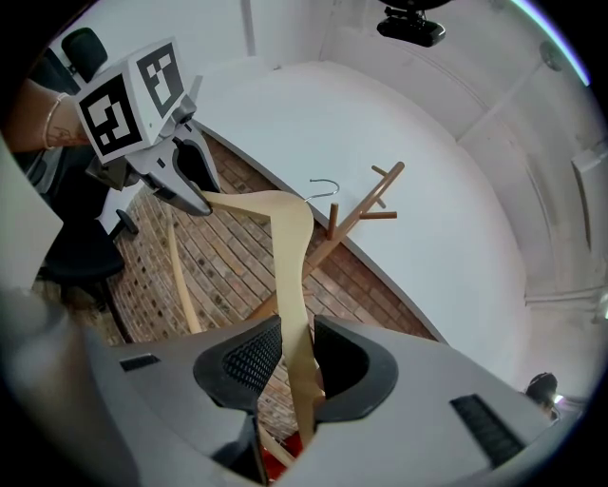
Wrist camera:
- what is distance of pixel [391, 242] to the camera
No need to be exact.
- 54 cm
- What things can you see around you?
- wooden hanger, wooden coat stand, another gripper with black-and-white markers, black chair, brick-patterned floor, white wall
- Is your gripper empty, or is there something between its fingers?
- something between its fingers
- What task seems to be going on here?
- A wooden clothes hanger is being handled near a wooden coat stand, likely to hang it up or take it down.
